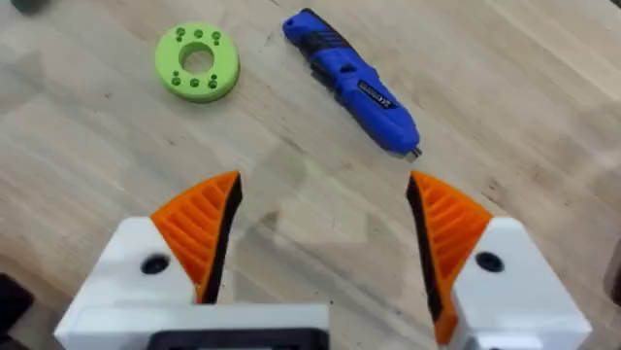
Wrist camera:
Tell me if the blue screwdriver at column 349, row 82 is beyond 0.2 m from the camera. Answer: yep
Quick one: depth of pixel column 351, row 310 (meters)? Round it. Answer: The camera is separated from pixel column 351, row 310 by 0.39 m.
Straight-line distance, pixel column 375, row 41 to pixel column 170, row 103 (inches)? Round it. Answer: Between pixel column 375, row 41 and pixel column 170, row 103, the distance is 10 in.
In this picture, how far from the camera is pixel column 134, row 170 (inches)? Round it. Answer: The depth of pixel column 134, row 170 is 15 in.
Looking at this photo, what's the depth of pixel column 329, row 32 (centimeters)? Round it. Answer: In camera coordinates, pixel column 329, row 32 has a depth of 40 cm.
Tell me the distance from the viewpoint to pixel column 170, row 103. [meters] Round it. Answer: From where the picture was taken, pixel column 170, row 103 is about 0.40 m away.
